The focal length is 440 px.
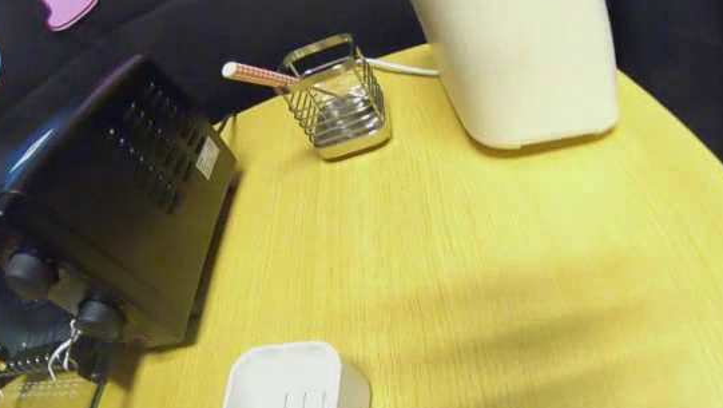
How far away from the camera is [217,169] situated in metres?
0.444

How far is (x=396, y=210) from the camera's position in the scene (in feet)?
1.144

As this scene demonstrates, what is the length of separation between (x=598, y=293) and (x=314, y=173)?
0.990 feet

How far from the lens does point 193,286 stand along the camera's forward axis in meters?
0.342

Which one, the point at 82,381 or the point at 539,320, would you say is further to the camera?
the point at 82,381

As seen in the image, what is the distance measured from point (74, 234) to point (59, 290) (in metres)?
0.047

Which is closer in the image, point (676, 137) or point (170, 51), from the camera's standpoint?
point (676, 137)

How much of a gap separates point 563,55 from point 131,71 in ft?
1.168

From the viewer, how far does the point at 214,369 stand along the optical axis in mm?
288

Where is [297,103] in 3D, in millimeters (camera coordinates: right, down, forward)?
(-59, -113, 411)

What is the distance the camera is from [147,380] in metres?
0.306

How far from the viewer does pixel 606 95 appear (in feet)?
0.958

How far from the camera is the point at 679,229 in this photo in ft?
0.765

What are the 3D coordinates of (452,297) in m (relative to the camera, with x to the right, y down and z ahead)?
(0.057, 0.065, 0.262)

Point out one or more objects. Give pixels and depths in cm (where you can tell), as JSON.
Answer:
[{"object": "table", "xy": [568, 316], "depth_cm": 22.1}, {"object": "small wire basket", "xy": [337, 102]}, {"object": "white pop-up toaster", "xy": [520, 48], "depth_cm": 26.0}, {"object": "black toaster oven", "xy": [99, 210], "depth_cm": 27.1}]

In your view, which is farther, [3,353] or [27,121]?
[27,121]

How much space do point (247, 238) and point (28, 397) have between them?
1.149 ft

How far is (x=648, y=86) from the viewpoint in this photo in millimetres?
668
